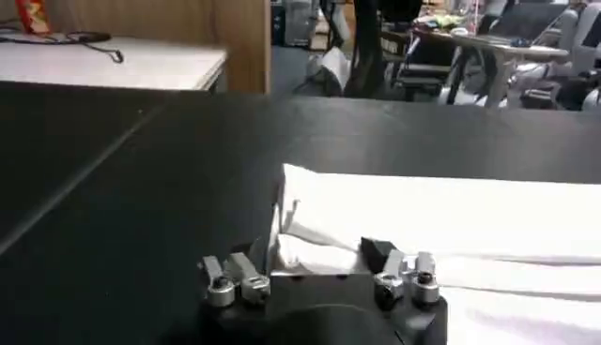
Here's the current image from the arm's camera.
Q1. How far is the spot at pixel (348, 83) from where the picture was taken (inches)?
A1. I'd say 74.3 in.

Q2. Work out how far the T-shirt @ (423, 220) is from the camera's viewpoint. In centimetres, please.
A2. Depth: 26.5 cm.

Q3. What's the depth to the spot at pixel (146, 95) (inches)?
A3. Its depth is about 20.4 in.

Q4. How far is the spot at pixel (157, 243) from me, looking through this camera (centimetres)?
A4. 23.4 cm or so.

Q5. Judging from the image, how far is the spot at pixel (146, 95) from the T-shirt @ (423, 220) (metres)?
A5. Around 0.475 m.

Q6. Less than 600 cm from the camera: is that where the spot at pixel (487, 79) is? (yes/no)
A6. yes

